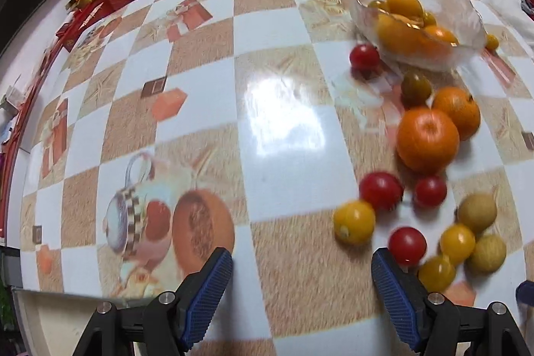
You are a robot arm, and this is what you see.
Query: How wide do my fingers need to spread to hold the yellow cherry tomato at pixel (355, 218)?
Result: 0.8 in.
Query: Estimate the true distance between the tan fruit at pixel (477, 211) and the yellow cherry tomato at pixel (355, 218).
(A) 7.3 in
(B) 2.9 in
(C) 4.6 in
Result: (B) 2.9 in
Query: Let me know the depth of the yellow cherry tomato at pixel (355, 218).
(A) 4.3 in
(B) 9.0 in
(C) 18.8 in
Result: (A) 4.3 in
